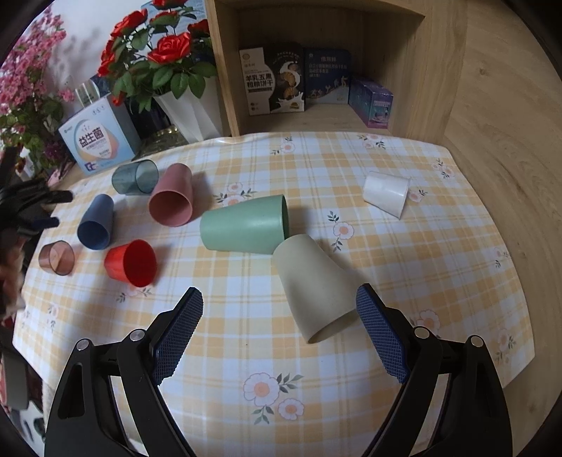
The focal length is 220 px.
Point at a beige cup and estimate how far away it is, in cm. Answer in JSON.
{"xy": [316, 292], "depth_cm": 18.7}
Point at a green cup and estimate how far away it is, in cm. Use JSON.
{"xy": [242, 225], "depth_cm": 24.6}
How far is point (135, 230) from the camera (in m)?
0.333
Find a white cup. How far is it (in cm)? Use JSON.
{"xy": [386, 193], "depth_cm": 28.1}
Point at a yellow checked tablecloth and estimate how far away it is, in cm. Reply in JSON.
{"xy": [351, 380], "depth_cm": 18.6}
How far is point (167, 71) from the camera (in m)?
0.275
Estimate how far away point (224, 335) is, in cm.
22.8
